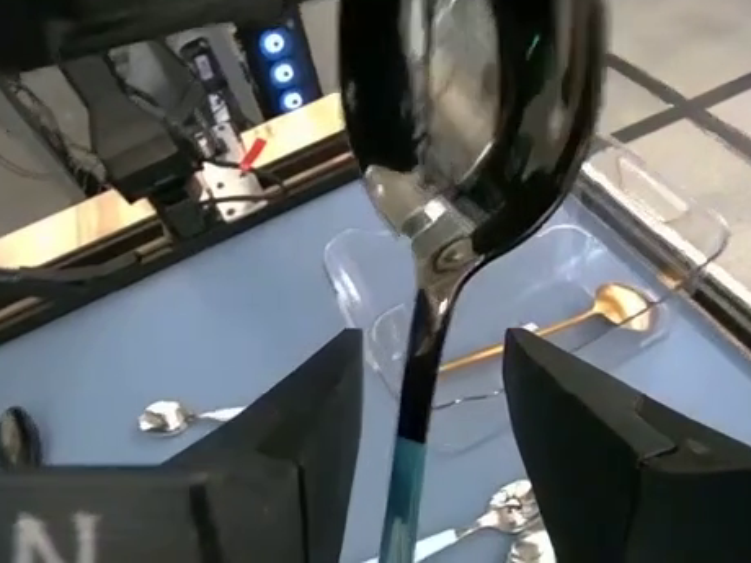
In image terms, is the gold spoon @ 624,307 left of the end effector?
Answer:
No.
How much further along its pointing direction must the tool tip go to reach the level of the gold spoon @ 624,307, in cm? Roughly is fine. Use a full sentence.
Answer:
Projected onto the approach axis, the distance from the fingertips to the gold spoon @ 624,307 comes to 30 centimeters.
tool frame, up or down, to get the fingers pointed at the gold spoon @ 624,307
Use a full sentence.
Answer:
To aim directly at the gold spoon @ 624,307, the end effector must shift, in its own frame, down.
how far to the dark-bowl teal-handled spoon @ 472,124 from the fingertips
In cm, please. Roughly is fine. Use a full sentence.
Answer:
Measured from the fingertips, the dark-bowl teal-handled spoon @ 472,124 is 5 centimeters away.
